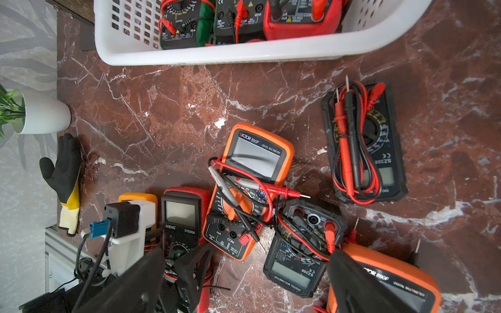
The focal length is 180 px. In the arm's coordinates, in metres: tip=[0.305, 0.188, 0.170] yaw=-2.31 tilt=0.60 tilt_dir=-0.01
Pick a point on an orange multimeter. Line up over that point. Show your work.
Orange multimeter: pixel (258, 152)
Where the gripper would land: (287, 202)
Error right in the image ≈ -0.034 m
Error up in the image ≈ 0.053 m
Image right, in the arm's axes = (cos(yaw), sin(yaw)) = (cos(-2.31), sin(-2.31)) = (-0.674, -0.739)
Image up, in the arm's axes = (-sin(yaw), cos(yaw)) = (0.739, -0.674)
Move = error right × image right + error up × image up = -0.034 × (-0.674, -0.739) + 0.053 × (0.739, -0.674) = (0.062, -0.011) m
Goal = tip + move = (0.305, 0.188) + (0.062, -0.011) = (0.367, 0.177) m
Length of the move = √(0.062² + (-0.011)²) = 0.063 m
Lined up before the move (within 0.02 m)? 0.063 ≥ 0.02, so no
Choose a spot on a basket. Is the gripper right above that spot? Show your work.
Basket: pixel (380, 23)
Where the gripper would land: (287, 202)
Error right in the image ≈ 0.069 m
Error up in the image ≈ 0.133 m
Image right, in the arm's axes = (cos(yaw), sin(yaw)) = (cos(-2.31), sin(-2.31)) = (-0.674, -0.739)
Image up, in the arm's axes = (-sin(yaw), cos(yaw)) = (0.739, -0.674)
Move = error right × image right + error up × image up = 0.069 × (-0.674, -0.739) + 0.133 × (0.739, -0.674) = (0.052, -0.141) m
Goal = tip + move = (0.305, 0.188) + (0.052, -0.141) = (0.357, 0.047) m
Length of the move = √(0.052² + (-0.141)²) = 0.150 m
Lined up (within 0.02 m)? 0.150 ≥ 0.02, so no
